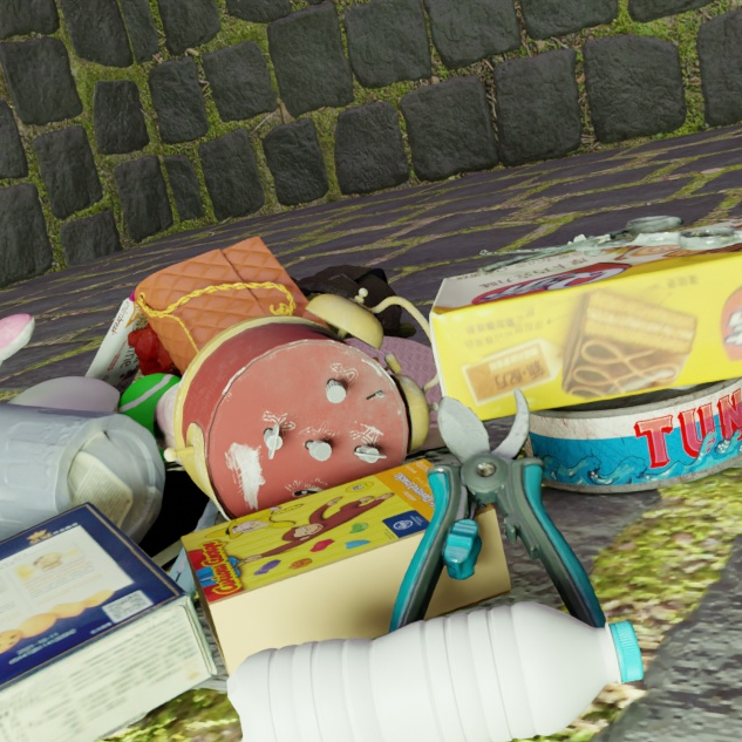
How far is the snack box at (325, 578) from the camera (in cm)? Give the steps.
Endpoints: (204, 608), (496, 514)
True size ≈ 13.9 cm
Size in pixels = √((496 − 204)² + (608 − 514)²) = 307 px
Focal length ≈ 1080 px
Depth = focal length × true size ÷ size in pixels = 1080 × 13.9 ÷ 307 = 48.9 cm
